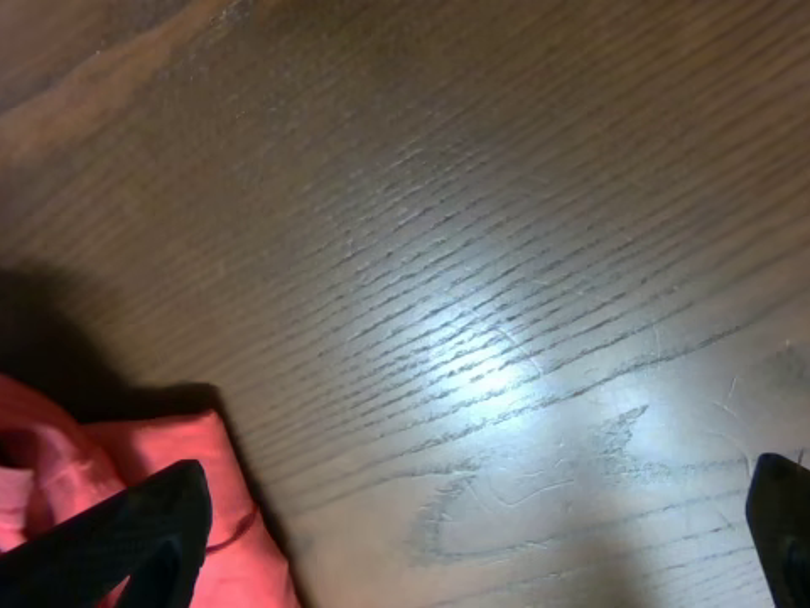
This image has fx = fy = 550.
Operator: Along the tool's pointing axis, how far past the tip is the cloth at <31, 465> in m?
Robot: 0.076m
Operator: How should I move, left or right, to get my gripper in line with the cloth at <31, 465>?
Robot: left
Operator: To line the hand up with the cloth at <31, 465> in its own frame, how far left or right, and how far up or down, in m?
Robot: 0.155m to the left, 0.060m down
